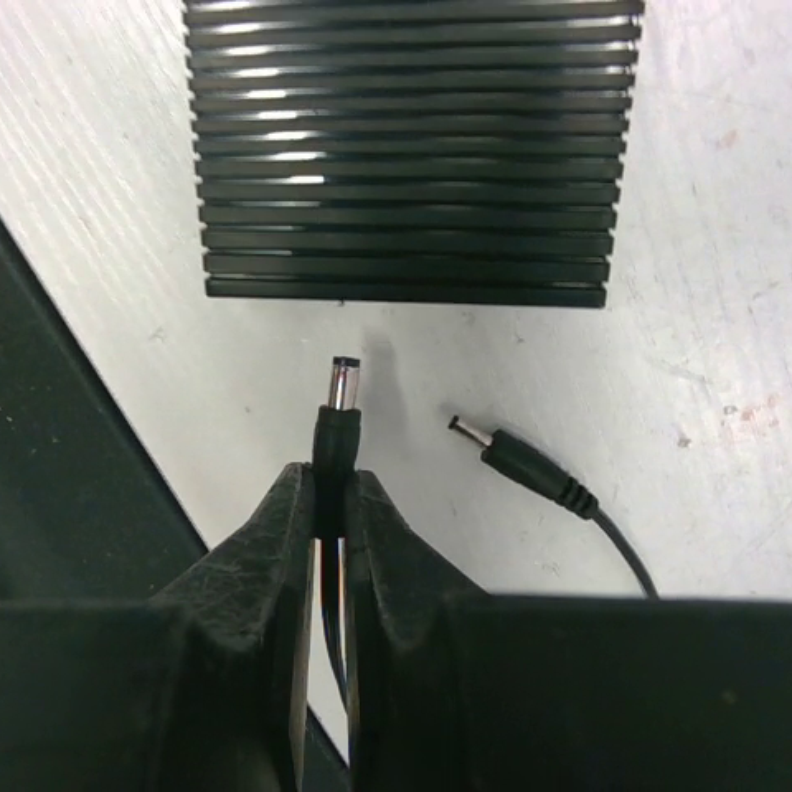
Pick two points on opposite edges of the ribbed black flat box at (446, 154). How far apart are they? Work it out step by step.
Actual size ≈ 7.5 cm
Edges: (195, 154), (622, 154)
Size in pixels = 622 − 195 = 427 px
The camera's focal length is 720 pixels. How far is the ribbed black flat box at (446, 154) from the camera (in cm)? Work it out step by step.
Depth = focal length × actual size ÷ size in pixels = 720 × 7.5 ÷ 427 = 12.6 cm
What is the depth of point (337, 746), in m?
0.20
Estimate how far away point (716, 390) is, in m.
0.14
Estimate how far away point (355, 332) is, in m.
0.15
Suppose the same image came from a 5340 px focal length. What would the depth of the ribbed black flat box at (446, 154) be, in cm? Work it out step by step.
Depth = focal length × actual size ÷ size in pixels = 5340 × 7.5 ÷ 427 = 93.8 cm
